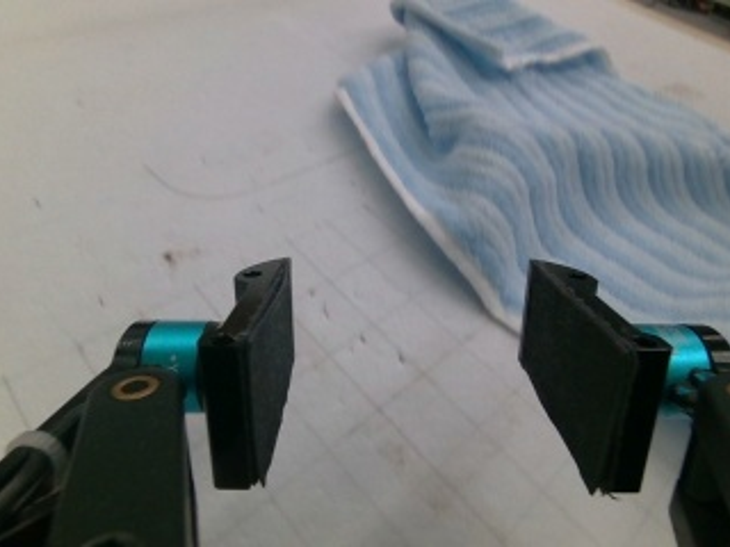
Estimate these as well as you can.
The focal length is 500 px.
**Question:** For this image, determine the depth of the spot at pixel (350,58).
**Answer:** 0.303 m, roughly.

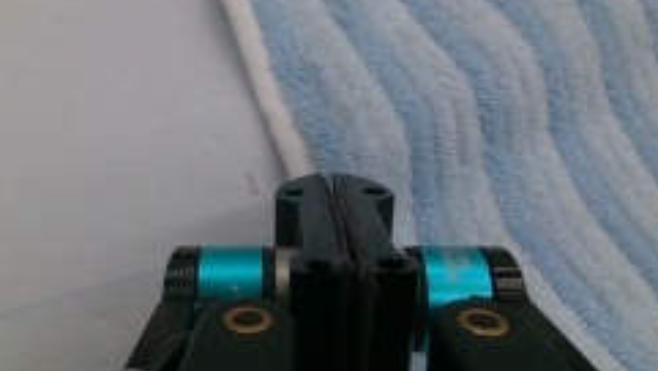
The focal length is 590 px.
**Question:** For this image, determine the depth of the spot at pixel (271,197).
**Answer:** 0.119 m, roughly.

